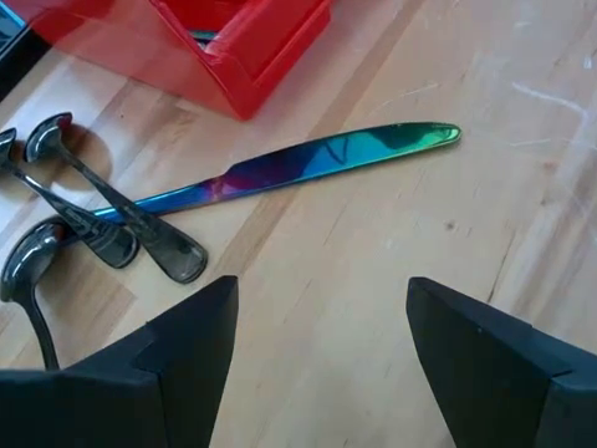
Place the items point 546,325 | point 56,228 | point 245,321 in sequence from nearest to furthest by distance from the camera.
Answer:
point 546,325 → point 245,321 → point 56,228

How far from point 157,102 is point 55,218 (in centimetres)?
9.5

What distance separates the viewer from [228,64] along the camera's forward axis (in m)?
0.18

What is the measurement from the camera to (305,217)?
0.578 ft

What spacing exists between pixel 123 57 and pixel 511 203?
0.23m

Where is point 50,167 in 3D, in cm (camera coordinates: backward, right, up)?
(-25.9, -16.6, 3.8)

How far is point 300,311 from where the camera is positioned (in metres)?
0.16

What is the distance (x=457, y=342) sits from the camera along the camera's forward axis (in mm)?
76

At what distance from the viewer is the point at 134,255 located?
0.20m

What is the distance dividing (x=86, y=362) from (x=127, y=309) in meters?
0.13

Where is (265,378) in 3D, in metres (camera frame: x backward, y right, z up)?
(-0.147, -0.012, -0.057)

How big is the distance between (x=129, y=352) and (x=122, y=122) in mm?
231

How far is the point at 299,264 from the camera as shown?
0.17 meters

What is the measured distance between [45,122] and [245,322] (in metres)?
0.21

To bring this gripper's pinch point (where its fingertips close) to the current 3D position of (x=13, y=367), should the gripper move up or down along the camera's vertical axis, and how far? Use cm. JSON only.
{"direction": "down", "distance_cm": 5.0}

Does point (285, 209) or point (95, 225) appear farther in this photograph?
point (95, 225)

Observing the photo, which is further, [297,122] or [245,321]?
[297,122]

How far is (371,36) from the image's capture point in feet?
0.72

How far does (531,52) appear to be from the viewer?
0.18 m

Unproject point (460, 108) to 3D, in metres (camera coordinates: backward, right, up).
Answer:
(-0.178, 0.070, 0.050)

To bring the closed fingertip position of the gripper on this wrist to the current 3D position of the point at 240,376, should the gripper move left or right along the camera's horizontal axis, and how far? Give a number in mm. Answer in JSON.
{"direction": "left", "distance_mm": 26}

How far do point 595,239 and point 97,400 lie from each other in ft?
0.50

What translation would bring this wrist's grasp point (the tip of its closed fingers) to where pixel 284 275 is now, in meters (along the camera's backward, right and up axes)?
(-0.056, -0.010, -0.001)

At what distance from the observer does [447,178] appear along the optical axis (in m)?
0.16

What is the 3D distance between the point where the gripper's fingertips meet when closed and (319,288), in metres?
0.05

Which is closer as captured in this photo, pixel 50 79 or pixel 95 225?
pixel 95 225

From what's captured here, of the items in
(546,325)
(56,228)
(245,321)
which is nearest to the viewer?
(546,325)
